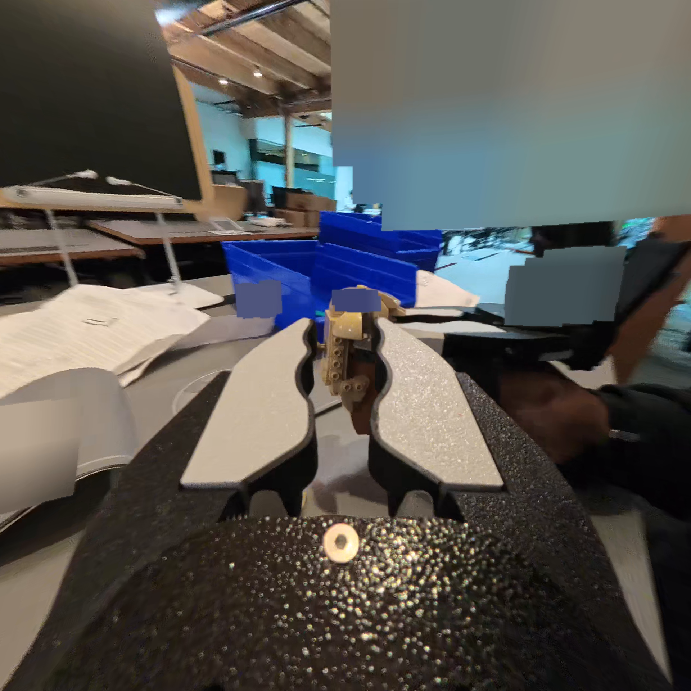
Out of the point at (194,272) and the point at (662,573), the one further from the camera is the point at (194,272).
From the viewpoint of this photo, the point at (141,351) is 31.8 centimetres away.
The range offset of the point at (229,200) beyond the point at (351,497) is 167.8 centimetres.
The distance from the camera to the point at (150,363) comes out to 33.3 centimetres.
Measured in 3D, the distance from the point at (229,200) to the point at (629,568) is 222.3 centimetres.
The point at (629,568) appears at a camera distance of 17.8 centimetres.
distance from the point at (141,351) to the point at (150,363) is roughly 2.1 centimetres
